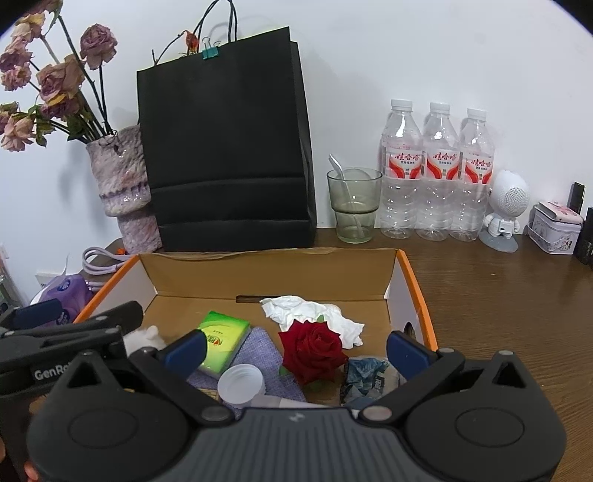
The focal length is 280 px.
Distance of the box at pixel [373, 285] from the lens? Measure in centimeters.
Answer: I'd say 30.9 cm.
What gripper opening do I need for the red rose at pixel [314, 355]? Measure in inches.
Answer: Just about 2.0 in.
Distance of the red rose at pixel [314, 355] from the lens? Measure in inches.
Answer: 8.8 in or so.
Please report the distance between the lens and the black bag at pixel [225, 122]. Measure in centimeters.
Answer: The black bag at pixel [225, 122] sits about 32.8 cm away.
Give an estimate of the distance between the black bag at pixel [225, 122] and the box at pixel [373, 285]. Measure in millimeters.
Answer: About 284 mm apart.
